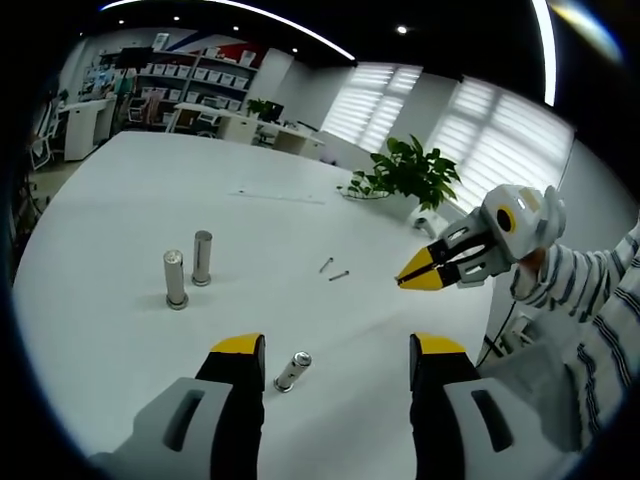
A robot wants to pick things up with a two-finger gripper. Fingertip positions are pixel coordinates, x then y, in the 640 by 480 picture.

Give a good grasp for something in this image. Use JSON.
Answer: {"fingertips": [[184, 256], [219, 260]]}

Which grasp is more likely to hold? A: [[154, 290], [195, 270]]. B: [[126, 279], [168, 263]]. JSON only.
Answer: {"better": "A", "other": "slips"}

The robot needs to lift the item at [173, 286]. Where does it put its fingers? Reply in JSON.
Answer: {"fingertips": [[156, 281], [194, 279]]}

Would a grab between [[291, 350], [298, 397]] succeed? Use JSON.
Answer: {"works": true}

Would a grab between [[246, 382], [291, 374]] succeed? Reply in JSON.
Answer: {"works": false, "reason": "finger_hits_object"}

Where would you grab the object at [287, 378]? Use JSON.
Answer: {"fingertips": [[274, 360], [308, 385]]}

